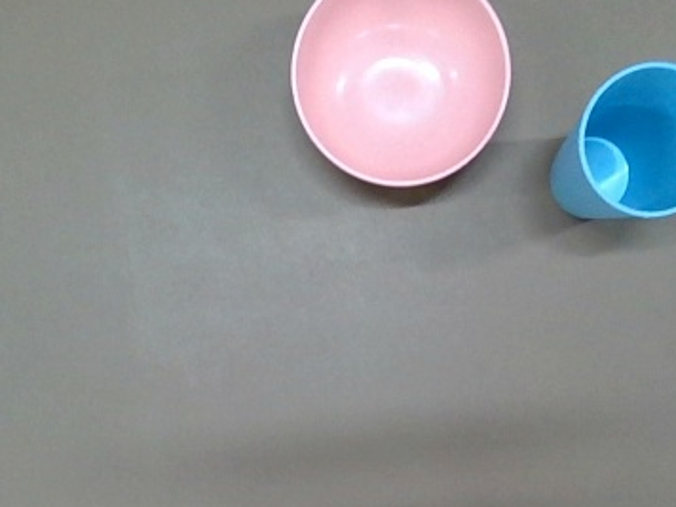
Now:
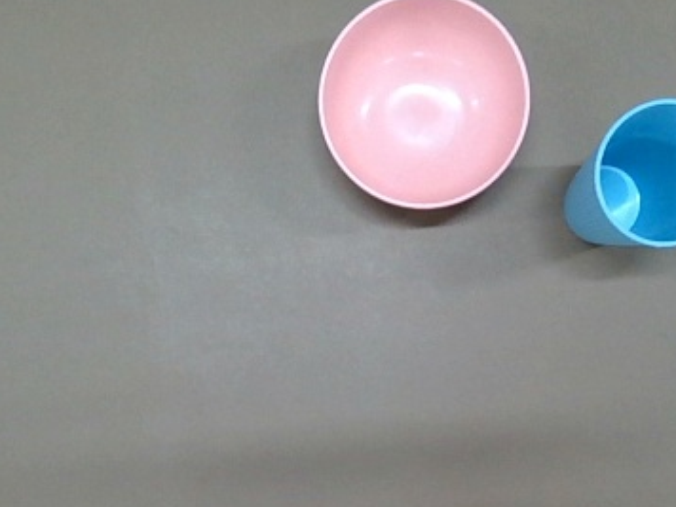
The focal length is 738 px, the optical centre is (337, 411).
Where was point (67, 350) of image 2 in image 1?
[43, 345]
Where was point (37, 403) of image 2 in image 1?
[14, 400]
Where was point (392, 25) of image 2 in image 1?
out of view
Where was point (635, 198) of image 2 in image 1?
[623, 169]
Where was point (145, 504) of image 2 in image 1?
[129, 500]
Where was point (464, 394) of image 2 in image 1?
[452, 377]
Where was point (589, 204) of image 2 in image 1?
[575, 176]
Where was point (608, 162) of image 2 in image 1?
[593, 132]
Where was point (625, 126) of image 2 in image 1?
[609, 93]
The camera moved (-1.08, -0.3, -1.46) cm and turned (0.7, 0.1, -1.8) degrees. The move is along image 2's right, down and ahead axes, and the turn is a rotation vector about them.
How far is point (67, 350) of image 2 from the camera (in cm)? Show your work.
Match in image 1: (43, 345)
Lens distortion: small
Corrected for the turn = (43, 345) rotated by (-0.7, -0.1, 1.8) degrees = (44, 345)
Shift in x = 44 − 67 = -23 px
Pixels from centre = 44 − 337 = -293 px
Depth = (focal length × move right − pixels from centre × move ahead) / shift = (738 × (-1.08) − (-293) × (-1.46)) / (-23) = (-797.04 − 427.78) / (-23) = -1224.82 / (-23) = 53.3 cm
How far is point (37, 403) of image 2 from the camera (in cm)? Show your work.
Match in image 1: (14, 400)
Lens distortion: small
Corrected for the turn = (14, 400) rotated by (-0.7, -0.1, 1.8) degrees = (13, 399)
Shift in x = 13 − 37 = -24 px
Pixels from centre = 13 − 337 = -324 px
Depth = (focal length × move right − pixels from centre × move ahead) / shift = (738 × (-1.08) − (-324) × (-1.46)) / (-24) = (-797.04 − 473.04) / (-24) = -1270.08 / (-24) = 52.9 cm
